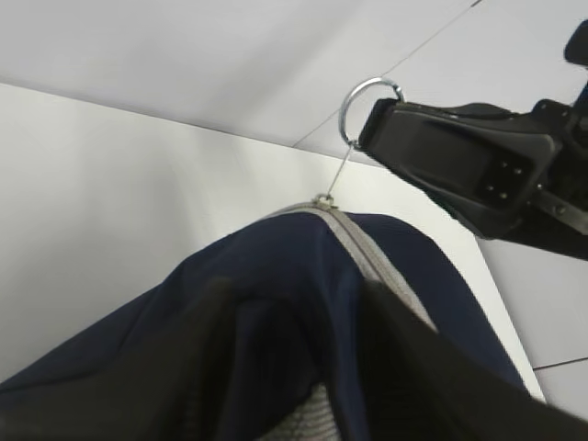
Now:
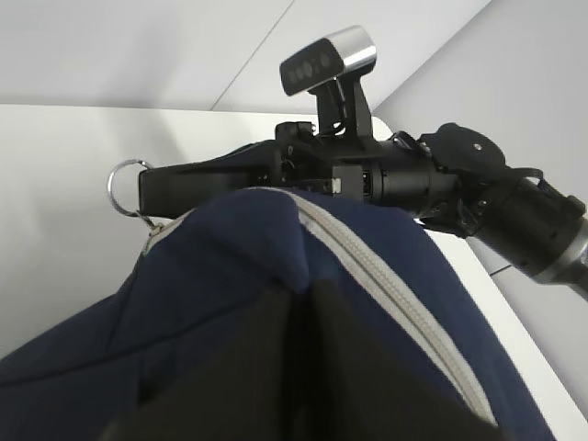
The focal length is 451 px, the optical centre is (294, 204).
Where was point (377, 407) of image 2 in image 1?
on the gripper
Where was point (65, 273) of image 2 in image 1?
[140, 270]
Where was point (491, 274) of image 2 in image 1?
[537, 369]
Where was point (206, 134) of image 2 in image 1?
[285, 167]
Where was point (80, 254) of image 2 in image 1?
[156, 256]
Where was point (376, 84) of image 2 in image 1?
hidden
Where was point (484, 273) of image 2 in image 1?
[529, 366]
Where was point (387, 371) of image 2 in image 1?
on the gripper
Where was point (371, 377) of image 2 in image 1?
on the gripper
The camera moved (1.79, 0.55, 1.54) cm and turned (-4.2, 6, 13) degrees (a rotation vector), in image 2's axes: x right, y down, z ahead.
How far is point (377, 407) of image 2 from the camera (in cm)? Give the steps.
Match in image 1: it moves with the camera, so can't triangulate
Depth ≈ 6.3 cm
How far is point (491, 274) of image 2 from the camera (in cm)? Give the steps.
Match in image 1: (537, 369)
Lens distortion: small
Corrected for the turn = (537, 369) rotated by (4.2, -6, -13) degrees = (500, 276)
Disparity in x = 500 − 491 = 9 px, too small to triangulate
Depth ≈ 73.1 cm
